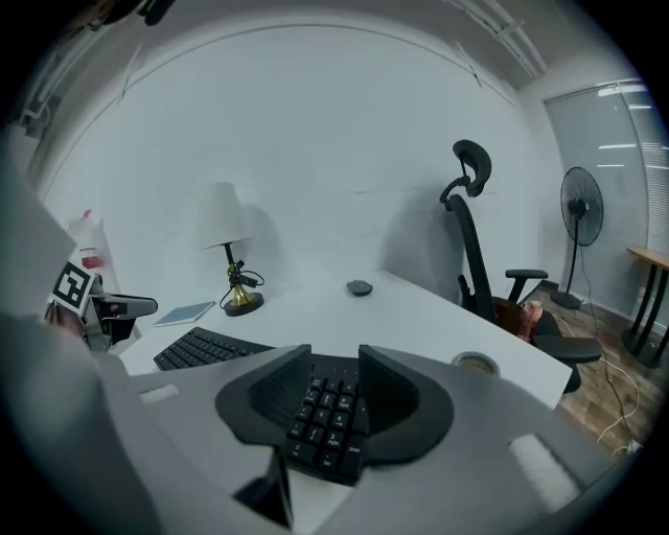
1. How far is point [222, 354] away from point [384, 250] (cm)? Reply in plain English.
The actual distance between point [222, 354] and point [384, 250] is close to 60.3 cm.
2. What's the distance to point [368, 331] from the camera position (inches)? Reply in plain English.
The range from the camera to point [368, 331] is 11.1 in.
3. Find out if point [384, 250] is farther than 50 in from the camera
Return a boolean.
False
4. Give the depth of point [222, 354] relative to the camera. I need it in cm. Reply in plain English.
Seen from the camera, point [222, 354] lies at a depth of 22.1 cm.
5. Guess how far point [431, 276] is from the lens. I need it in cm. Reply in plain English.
Looking through the camera, point [431, 276] is about 69.5 cm away.
